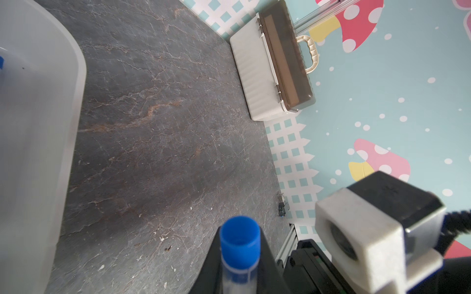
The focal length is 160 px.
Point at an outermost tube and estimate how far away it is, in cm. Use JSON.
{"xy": [239, 233], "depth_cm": 6.7}
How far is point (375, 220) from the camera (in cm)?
7.3
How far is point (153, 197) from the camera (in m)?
0.24
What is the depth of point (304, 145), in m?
0.67
